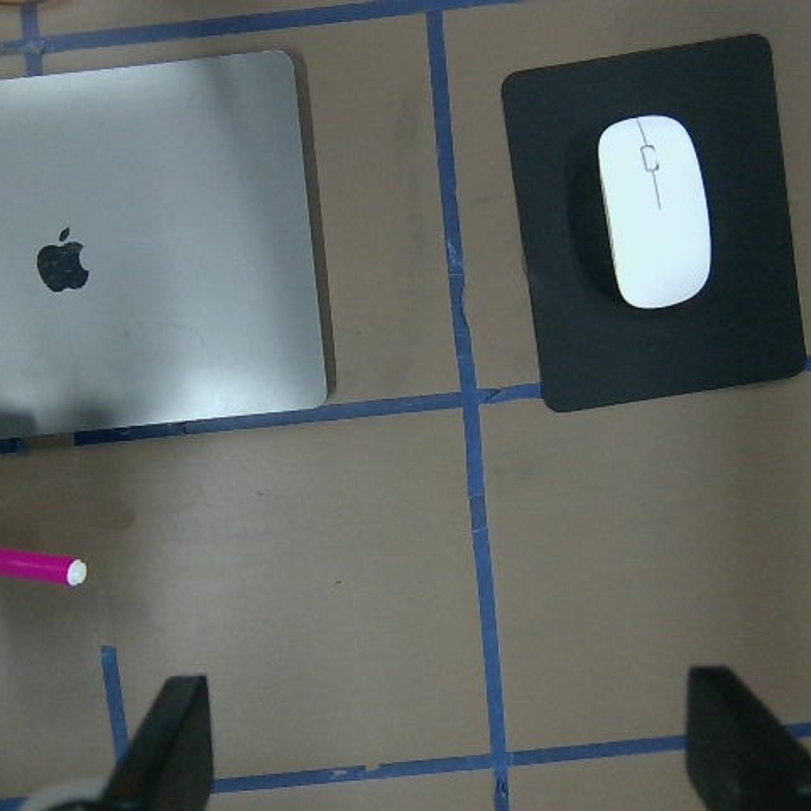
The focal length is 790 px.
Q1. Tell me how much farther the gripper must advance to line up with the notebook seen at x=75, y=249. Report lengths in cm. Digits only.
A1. 32.9

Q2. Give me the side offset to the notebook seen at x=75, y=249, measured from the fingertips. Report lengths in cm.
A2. 20.0 to the left

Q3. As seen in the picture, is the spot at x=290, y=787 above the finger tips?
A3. no

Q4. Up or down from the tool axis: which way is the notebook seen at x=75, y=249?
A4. up

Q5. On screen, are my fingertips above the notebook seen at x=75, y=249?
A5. no

